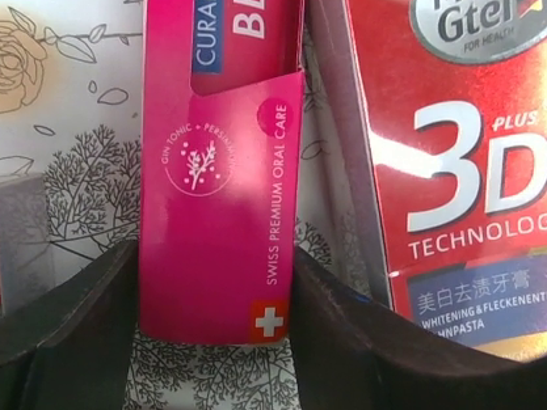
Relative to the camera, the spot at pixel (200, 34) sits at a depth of 12.1cm.
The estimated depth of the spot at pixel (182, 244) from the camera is 12.4cm.
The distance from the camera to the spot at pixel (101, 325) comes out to 10.1cm.
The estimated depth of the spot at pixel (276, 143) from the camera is 12.4cm.
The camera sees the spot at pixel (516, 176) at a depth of 12.3cm.
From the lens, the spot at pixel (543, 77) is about 12.0cm away.
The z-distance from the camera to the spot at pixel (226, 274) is 12.6cm.
